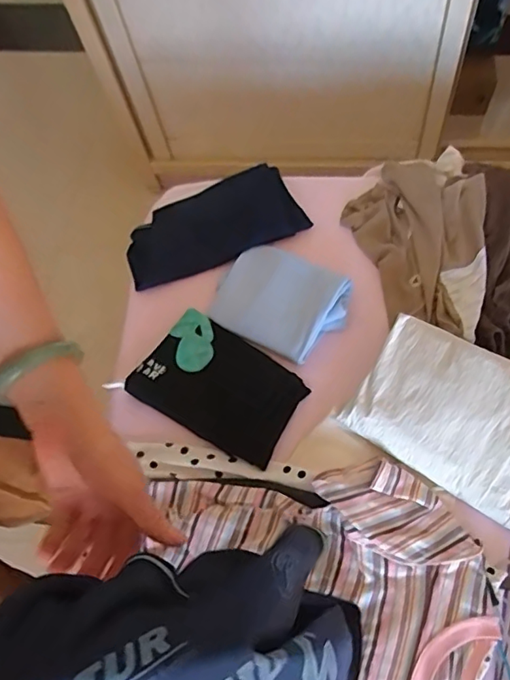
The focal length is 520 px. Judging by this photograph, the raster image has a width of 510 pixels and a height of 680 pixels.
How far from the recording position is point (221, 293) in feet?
2.911

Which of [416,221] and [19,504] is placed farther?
[416,221]

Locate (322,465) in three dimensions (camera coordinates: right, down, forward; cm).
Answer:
(10.0, 18.3, 73.1)

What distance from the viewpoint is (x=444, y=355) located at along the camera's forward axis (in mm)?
734

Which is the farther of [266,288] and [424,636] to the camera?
[266,288]

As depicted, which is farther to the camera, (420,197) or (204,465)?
(420,197)

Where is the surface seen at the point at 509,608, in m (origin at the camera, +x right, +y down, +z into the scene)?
(0.336, 0.356, 0.617)

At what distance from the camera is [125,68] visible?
1.294 metres

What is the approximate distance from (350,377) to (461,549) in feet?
0.969

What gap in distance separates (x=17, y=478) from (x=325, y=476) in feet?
1.232

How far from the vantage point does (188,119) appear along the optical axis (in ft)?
4.792

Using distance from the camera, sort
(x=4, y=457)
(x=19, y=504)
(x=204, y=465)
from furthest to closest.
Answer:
(x=204, y=465) > (x=19, y=504) > (x=4, y=457)

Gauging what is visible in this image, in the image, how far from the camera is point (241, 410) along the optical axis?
0.810 meters

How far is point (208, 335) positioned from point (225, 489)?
9.70 inches

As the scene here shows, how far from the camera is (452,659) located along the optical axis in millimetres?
593

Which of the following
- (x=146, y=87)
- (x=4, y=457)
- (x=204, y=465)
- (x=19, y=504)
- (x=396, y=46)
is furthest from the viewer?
(x=146, y=87)

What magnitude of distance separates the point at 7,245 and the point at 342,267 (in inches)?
23.94

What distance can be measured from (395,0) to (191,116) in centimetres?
57.9

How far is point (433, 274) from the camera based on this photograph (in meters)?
0.848

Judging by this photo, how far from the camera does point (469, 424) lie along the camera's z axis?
68.4cm

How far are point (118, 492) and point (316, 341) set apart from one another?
505 millimetres

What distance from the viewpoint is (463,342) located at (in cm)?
73.3

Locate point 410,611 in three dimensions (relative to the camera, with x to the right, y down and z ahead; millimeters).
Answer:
(205, 357, 630)
